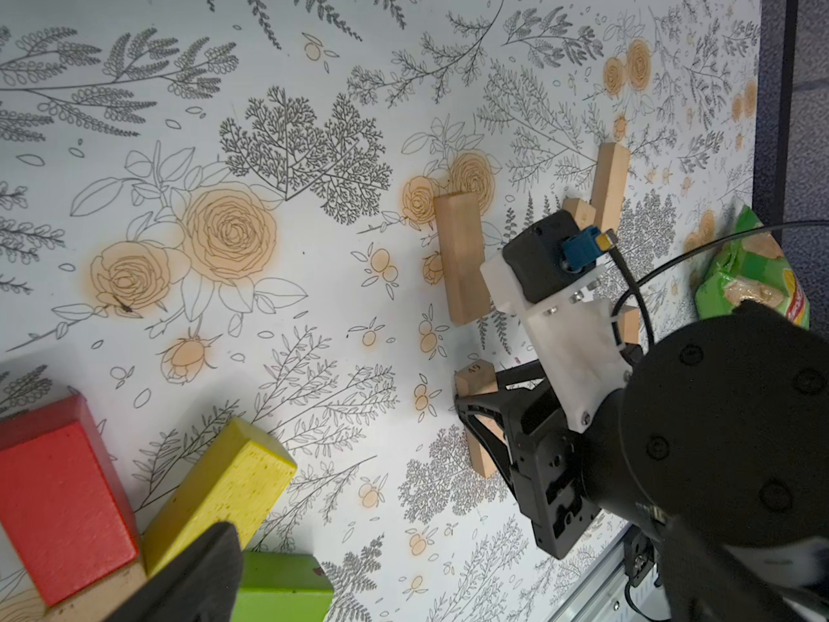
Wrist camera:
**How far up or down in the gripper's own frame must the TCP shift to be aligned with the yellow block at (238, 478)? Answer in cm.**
6.1 centimetres down

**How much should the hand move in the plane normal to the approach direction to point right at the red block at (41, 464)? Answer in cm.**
13.5 centimetres left and 2.5 centimetres down

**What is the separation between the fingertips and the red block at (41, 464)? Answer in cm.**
~14.4 centimetres

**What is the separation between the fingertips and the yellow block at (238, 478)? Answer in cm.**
~12.7 centimetres

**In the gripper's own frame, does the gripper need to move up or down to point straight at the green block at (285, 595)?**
down

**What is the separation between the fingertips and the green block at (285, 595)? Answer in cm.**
~15.7 centimetres

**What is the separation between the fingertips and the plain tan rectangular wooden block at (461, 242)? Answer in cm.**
~18.5 centimetres

